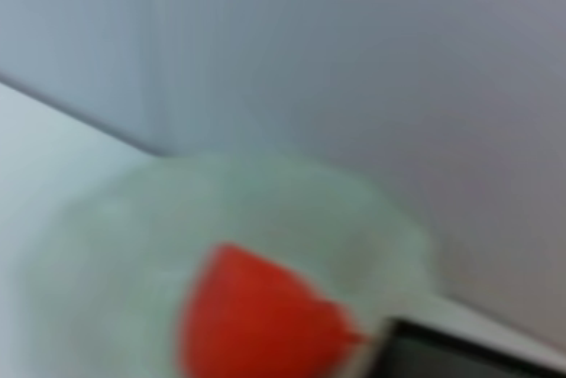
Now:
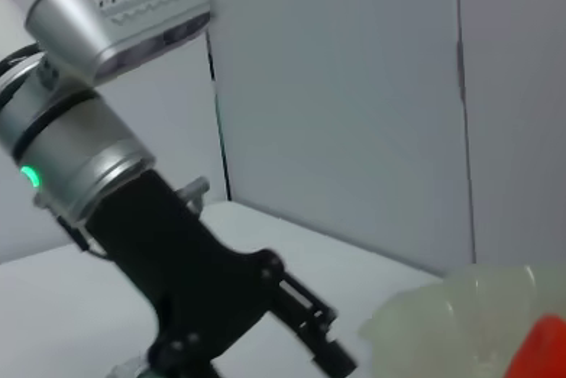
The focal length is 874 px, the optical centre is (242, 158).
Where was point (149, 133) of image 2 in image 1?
out of view
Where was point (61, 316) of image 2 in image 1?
out of view
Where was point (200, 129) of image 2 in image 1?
out of view
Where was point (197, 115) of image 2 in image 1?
out of view
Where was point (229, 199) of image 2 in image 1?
out of view
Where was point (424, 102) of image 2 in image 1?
out of view
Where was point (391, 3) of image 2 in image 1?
out of view
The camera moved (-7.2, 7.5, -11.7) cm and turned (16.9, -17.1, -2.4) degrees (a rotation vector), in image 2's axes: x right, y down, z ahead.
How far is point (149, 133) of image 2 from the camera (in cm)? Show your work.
Same point in image 1: out of view, so can't triangulate
Depth by eye ≈ 100.0 cm
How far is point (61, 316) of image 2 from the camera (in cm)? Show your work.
Same point in image 1: out of view, so can't triangulate
Depth by eye ≈ 77.2 cm
